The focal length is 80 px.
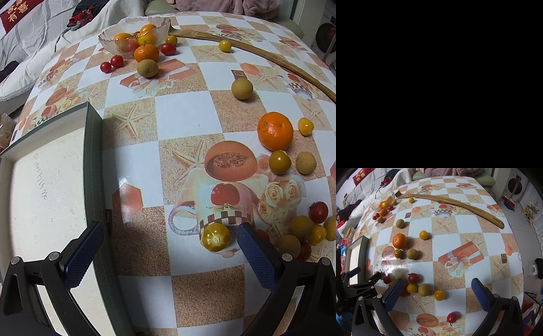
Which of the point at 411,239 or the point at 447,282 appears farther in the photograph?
the point at 411,239

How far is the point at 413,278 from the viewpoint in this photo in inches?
5.94

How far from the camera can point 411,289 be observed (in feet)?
0.48

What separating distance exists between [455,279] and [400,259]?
139mm

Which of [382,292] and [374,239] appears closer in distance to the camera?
[382,292]

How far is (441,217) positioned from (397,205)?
0.21 m

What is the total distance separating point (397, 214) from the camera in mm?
234

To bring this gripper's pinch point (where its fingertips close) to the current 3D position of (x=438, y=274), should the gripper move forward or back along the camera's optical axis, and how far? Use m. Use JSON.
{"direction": "forward", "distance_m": 0.036}

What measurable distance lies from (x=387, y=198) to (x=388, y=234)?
0.20 metres

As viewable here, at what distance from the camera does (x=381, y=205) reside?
0.743 ft

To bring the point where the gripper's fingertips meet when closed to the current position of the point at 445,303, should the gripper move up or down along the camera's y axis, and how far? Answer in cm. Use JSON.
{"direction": "down", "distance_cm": 6.4}

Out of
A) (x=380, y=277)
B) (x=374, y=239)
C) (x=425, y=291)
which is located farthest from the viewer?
(x=374, y=239)

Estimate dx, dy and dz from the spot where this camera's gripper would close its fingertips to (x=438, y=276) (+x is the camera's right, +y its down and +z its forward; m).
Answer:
(0.001, 0.006, 0.035)

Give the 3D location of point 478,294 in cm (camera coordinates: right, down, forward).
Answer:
(5.1, 4.7, 8.1)

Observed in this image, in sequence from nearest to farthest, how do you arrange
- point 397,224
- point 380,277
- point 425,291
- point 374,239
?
point 425,291 < point 380,277 < point 397,224 < point 374,239

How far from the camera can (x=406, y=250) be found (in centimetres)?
18.9

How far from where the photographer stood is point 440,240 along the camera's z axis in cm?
18.5

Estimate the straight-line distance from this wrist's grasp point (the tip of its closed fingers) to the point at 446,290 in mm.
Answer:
47

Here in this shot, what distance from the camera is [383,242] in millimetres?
208

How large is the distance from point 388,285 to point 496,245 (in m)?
0.30

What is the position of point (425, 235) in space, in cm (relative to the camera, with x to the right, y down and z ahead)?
(-2.7, -4.8, 17.7)

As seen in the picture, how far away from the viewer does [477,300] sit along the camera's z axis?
0.453ft

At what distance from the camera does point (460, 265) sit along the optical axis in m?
0.17

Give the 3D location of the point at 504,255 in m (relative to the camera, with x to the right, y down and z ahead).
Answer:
(0.175, -0.003, 0.154)

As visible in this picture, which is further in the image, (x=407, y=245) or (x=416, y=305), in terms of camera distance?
(x=407, y=245)

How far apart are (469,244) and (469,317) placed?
0.555 feet

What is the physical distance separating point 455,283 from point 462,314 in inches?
3.08
